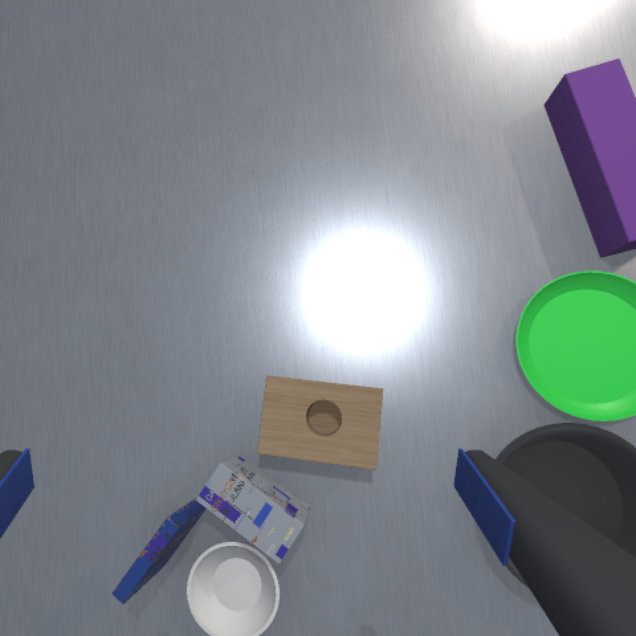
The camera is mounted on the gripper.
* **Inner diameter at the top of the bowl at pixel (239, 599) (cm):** 7.8 cm
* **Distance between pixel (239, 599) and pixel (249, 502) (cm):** 12.5 cm
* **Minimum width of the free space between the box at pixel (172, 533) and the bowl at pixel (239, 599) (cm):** 2.2 cm
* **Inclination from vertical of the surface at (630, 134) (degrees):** 90°
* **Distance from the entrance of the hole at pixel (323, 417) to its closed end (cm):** 4.0 cm
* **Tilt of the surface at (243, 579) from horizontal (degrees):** 0°
